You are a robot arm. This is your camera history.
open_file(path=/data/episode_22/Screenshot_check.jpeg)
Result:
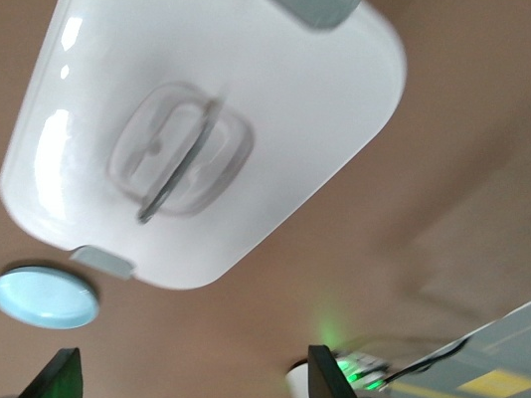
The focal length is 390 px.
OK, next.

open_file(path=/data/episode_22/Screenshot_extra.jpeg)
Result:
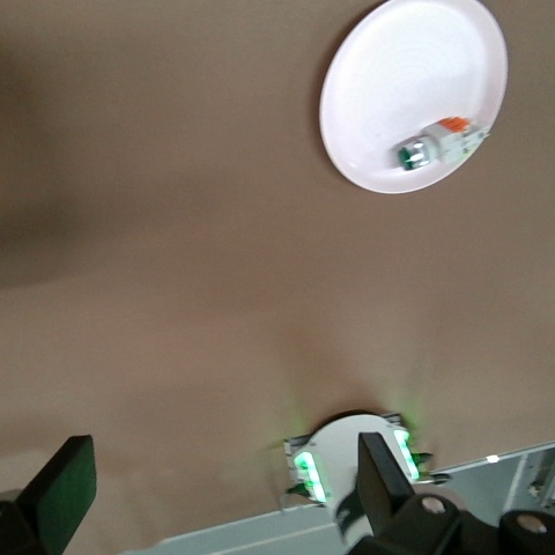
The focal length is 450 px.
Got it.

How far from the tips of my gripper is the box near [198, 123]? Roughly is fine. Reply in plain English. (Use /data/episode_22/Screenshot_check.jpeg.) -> roughly 18 cm
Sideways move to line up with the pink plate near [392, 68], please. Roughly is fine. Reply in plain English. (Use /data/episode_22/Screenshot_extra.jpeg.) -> It's 14 cm right.
